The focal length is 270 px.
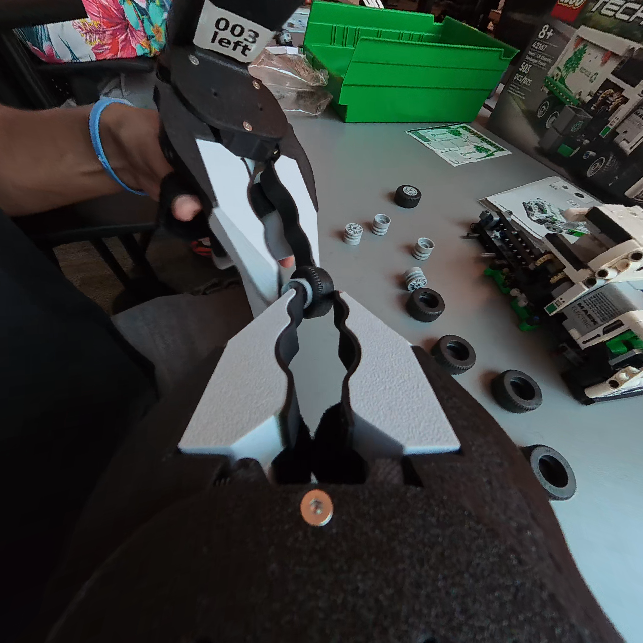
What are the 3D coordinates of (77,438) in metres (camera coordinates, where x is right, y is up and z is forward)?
(-0.166, -0.079, 0.183)

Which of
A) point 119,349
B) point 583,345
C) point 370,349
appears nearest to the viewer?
point 370,349

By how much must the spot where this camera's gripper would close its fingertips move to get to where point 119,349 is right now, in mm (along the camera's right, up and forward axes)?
(-203, -44, 121)

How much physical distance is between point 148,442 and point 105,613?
0.031 m

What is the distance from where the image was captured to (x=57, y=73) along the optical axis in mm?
604

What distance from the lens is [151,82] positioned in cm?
70.2

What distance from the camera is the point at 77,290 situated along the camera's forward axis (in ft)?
0.869

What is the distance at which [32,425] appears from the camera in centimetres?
16.4

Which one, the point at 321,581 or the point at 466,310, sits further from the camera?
the point at 466,310

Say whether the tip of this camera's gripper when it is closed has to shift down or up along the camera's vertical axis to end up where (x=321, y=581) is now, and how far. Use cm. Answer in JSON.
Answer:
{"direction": "down", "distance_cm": 5.5}

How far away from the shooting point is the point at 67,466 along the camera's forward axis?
6.59 inches

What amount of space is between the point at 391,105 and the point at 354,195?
0.238 m

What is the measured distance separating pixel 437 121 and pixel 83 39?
0.772m

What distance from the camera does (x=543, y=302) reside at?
229mm

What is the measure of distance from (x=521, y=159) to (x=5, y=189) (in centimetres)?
65.3

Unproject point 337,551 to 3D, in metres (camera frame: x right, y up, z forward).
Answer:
(0.003, -0.038, 0.044)

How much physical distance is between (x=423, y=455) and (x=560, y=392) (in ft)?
0.728

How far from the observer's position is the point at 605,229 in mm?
193

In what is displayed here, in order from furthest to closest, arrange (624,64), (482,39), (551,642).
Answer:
1. (482,39)
2. (624,64)
3. (551,642)

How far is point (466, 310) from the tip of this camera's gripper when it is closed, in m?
0.164

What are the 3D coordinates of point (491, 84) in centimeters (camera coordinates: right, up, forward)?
(28.8, 40.1, 45.6)

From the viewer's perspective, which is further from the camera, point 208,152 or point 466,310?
point 466,310

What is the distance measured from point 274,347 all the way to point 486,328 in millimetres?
217

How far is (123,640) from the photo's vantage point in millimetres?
36

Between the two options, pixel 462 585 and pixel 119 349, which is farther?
pixel 119 349

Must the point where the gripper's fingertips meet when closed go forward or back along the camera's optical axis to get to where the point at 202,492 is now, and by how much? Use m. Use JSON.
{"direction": "back", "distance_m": 0.100}

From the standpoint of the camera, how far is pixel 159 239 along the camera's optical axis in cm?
123.6
